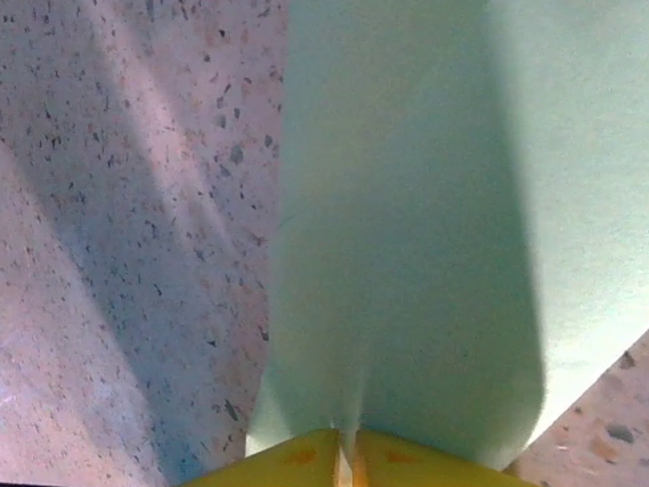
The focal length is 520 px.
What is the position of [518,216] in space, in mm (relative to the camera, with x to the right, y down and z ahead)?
(23, -3, 61)

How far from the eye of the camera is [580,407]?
0.064 metres

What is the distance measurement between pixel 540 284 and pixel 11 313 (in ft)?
0.710

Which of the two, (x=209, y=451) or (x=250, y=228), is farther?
(x=209, y=451)

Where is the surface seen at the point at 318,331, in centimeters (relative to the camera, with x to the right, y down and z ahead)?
(-0.1, 1.5, 8.9)

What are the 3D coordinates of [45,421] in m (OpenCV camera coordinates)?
(-0.116, 0.074, 0.217)

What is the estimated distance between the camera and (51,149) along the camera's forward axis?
0.498 feet

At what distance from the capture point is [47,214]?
164 mm

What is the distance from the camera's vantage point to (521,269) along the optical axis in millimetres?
62

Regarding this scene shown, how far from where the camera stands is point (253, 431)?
111mm

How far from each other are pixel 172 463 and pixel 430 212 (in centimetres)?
11.6

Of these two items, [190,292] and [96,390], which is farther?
[96,390]

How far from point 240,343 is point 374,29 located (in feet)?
0.225

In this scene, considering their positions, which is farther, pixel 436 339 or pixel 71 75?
pixel 71 75

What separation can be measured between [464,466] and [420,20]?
60 mm

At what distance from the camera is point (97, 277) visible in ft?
0.492

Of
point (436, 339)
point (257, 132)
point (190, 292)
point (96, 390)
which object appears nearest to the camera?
point (436, 339)

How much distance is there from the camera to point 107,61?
0.121m

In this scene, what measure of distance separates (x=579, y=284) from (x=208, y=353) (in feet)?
0.281

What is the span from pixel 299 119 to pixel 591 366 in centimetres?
5.4

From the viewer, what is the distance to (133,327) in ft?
0.465

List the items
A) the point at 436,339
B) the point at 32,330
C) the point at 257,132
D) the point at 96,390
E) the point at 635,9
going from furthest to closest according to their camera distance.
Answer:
the point at 32,330 > the point at 96,390 > the point at 257,132 > the point at 436,339 > the point at 635,9

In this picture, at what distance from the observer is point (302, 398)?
3.77 inches
